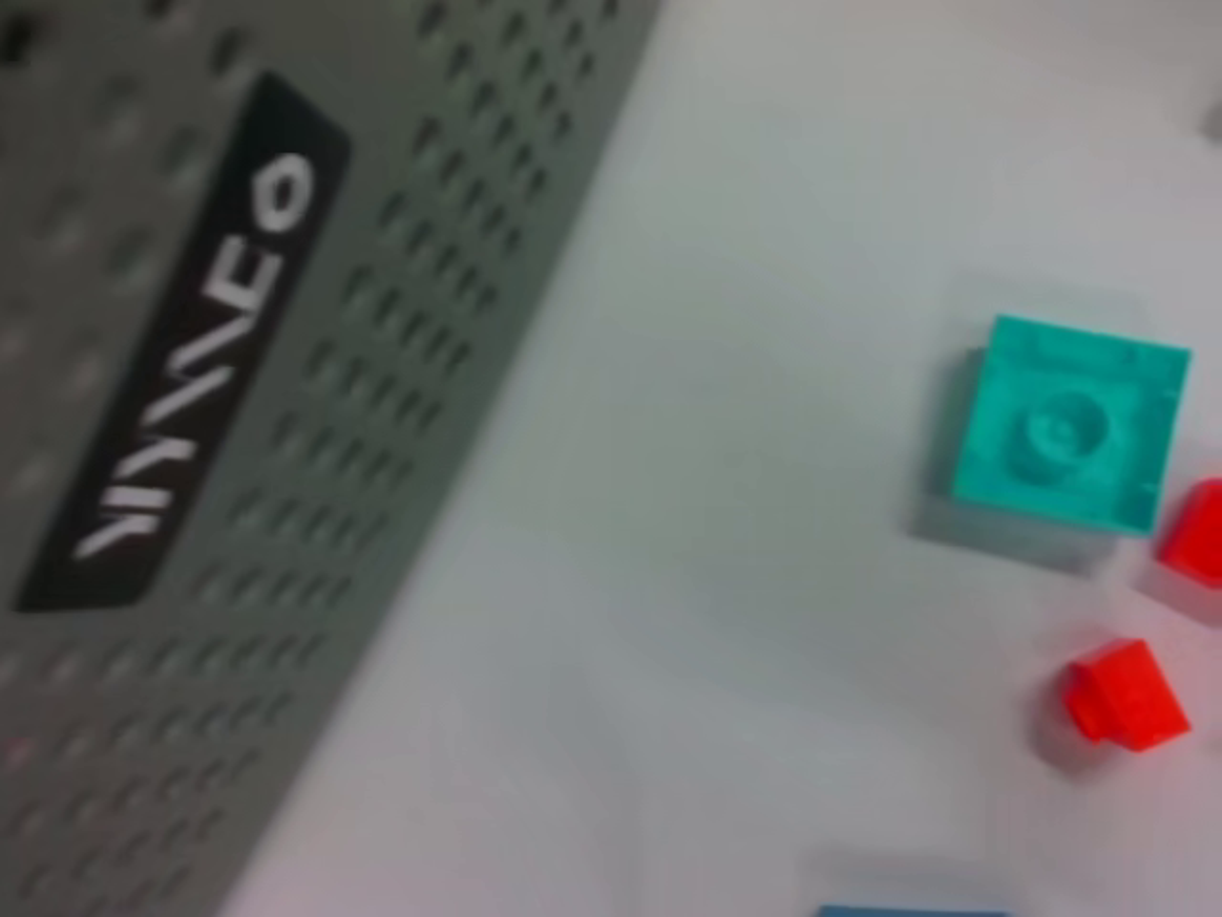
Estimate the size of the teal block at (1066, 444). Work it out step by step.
Physical size ~ 3.2 cm
Endpoints: (1051, 517), (1091, 332)
Size in the image = sqrt((1091 - 1051)**2 + (517 - 332)**2) = 189 px
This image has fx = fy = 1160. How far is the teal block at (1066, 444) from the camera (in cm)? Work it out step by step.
Depth = focal length * physical size / size in the image = 1160 * 3.2 / 189 = 19.6 cm
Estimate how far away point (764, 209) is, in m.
0.219
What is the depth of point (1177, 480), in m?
0.201
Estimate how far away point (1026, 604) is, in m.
0.201
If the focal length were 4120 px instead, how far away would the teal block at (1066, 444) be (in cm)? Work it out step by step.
Depth = focal length * physical size / size in the image = 4120 * 3.2 / 189 = 69.8 cm
